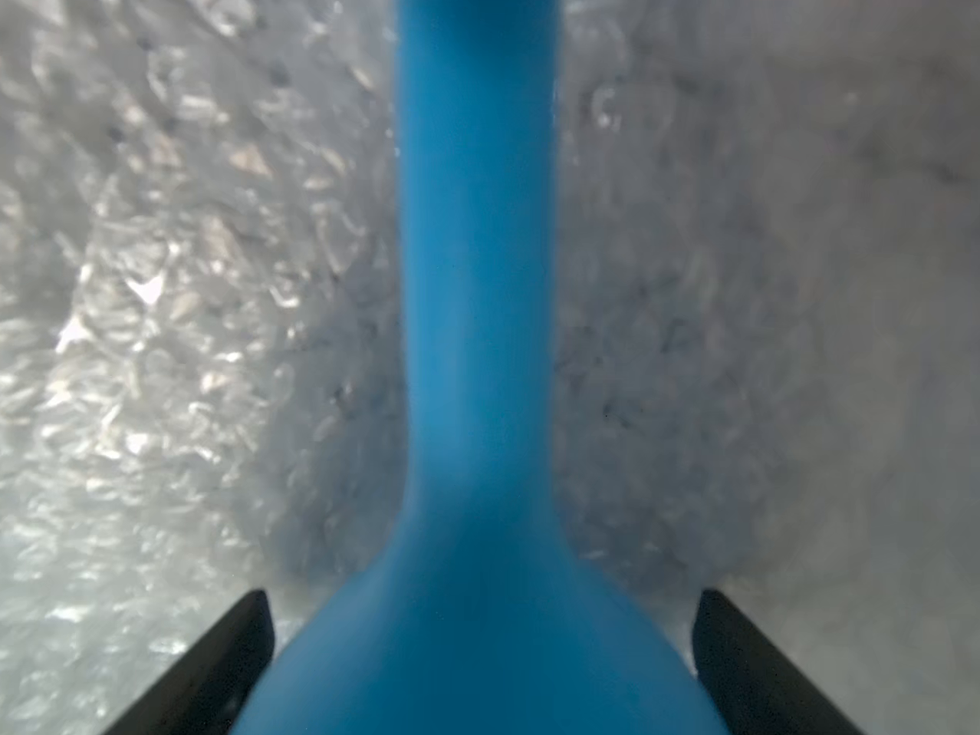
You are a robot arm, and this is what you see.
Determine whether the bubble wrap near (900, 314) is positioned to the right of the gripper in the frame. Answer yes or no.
Yes.

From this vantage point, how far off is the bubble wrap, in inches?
Around 2.8 in.

